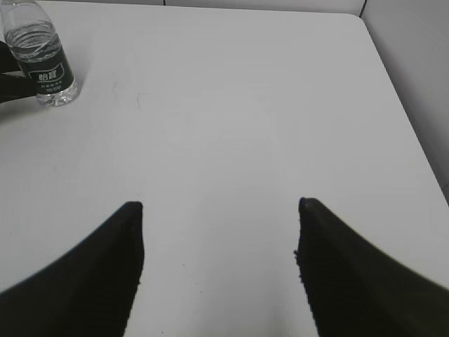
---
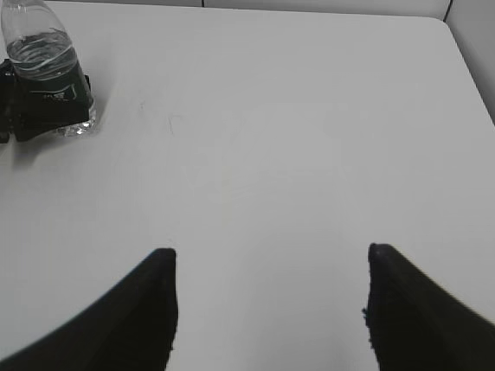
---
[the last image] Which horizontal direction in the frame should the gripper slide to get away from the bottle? right
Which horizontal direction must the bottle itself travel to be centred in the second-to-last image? right
